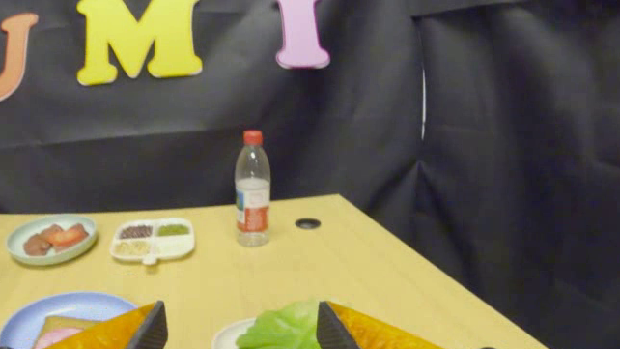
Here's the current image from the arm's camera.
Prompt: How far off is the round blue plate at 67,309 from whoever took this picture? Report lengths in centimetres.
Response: I'd say 28.2 centimetres.

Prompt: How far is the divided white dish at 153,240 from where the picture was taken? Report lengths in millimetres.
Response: That's 519 millimetres.

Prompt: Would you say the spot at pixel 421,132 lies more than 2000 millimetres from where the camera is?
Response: no

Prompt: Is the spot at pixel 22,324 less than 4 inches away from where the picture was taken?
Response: no

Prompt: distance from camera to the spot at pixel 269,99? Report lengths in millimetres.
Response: About 860 millimetres.

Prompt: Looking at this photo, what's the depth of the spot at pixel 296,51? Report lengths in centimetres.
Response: It's 84.2 centimetres away.

